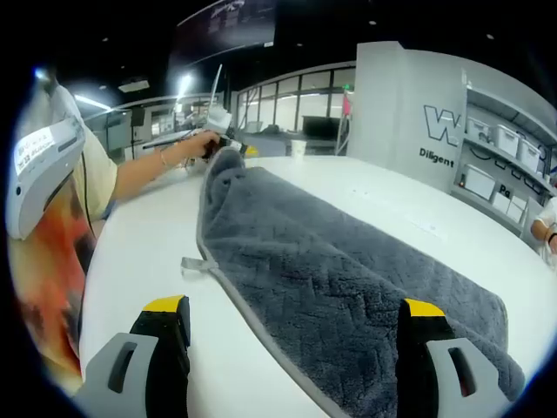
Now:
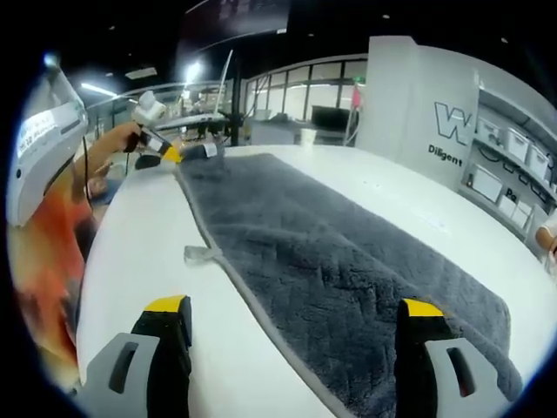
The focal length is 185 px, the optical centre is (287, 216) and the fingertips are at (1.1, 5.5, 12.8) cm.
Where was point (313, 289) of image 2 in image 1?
[304, 298]
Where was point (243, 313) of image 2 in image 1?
[239, 323]
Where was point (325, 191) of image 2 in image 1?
[314, 202]
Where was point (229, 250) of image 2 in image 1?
[225, 263]
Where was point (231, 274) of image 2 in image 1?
[226, 286]
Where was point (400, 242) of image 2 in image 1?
[389, 248]
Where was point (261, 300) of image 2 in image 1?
[255, 309]
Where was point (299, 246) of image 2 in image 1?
[290, 259]
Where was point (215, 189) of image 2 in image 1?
[209, 203]
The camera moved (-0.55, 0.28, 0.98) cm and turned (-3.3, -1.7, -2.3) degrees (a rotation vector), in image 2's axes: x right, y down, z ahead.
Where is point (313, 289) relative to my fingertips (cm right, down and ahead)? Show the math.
In image 1: (304, 298)
Lens distortion: small
With the camera's turn undone = (304, 298) rotated by (3.3, 1.7, 2.3) degrees = (306, 286)
Shift in x = 306 - 313 = -7 px, too small to triangulate
Depth ~ 15.6 cm
Right of the camera ~ 2.3 cm
Down from the camera ~ 6.6 cm
From the fingertips = (right, down, depth) - fingertips = (2.3, 6.6, 15.6) - (1.1, 5.5, 12.8) = (1.2, 1.1, 2.8) cm
Is that point where the fingertips would close? no
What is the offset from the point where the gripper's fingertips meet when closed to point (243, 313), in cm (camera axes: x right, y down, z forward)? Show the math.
In image 1: (239, 323)
Lens distortion: too large to triangulate
Depth ~ 13.3 cm
Right of the camera ~ -3.7 cm
Down from the camera ~ 8.0 cm
From the fingertips = (right, down, depth) - fingertips = (-3.7, 8.0, 13.3) - (1.1, 5.5, 12.8) = (-4.8, 2.5, 0.5) cm
Is that point where the fingertips would close? no
